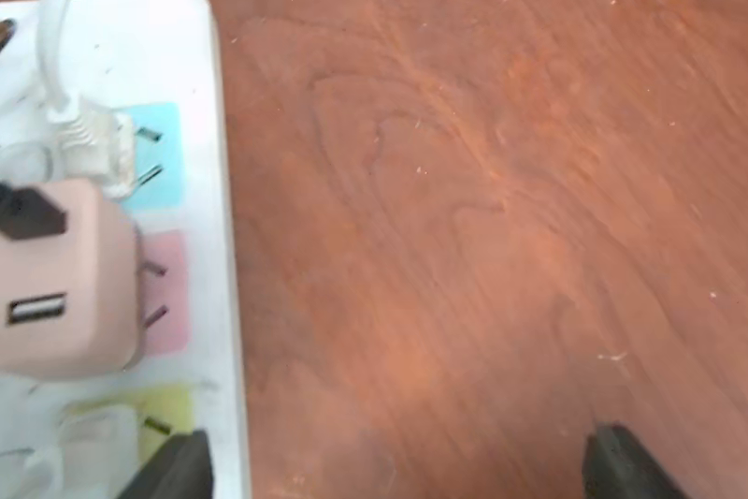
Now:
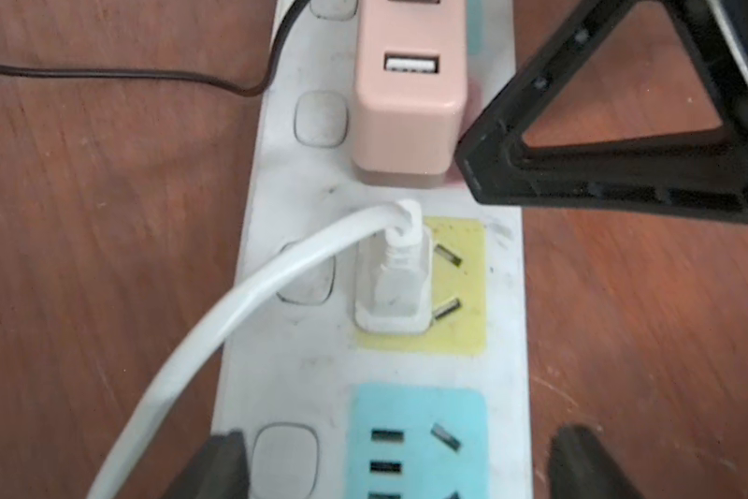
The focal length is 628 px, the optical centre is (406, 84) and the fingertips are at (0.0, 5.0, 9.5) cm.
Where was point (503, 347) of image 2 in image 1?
[223, 498]
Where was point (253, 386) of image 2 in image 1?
out of view
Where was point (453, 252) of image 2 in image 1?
[161, 422]
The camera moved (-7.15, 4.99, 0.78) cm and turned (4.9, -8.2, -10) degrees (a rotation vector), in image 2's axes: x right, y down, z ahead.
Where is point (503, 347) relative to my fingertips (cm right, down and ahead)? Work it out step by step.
Match in image 1: (223, 498)
Lens distortion: small
Without the rotation = (223, 498) rotated by (-4.9, 8.2, 10) degrees = (235, 529)
Parallax in x = 235 - 503 = -268 px
Pixels from centre = 235 - 406 = -171 px
Depth = (focal length · move right - pixels from centre · move ahead) / parallax = (628 · (-7.15) - (-171) · 0.78) / (-268) = (-4490.2 - (-133.38)) / (-268) = -4356.82 / (-268) = 16.3 cm
Right of the camera ≈ 2.5 cm
Down from the camera ≈ 6.4 cm
From the fingertips = (right, down, depth) - fingertips = (2.5, 6.4, 16.3) - (0.0, 5.0, 9.5) = (2.5, 1.4, 6.8) cm
If I closed now, would that point be between the fingertips? no
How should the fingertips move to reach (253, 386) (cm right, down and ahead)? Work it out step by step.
Match in image 1: out of view, so can't triangulate
Depth ≈ 15.7 cm
Right of the camera ≈ -3.8 cm
Down from the camera ≈ 7.0 cm
From the fingertips = (right, down, depth) - fingertips = (-3.8, 7.0, 15.7) - (0.0, 5.0, 9.5) = (-3.8, 2.0, 6.2) cm
If I closed now, would that point be between the fingertips? no
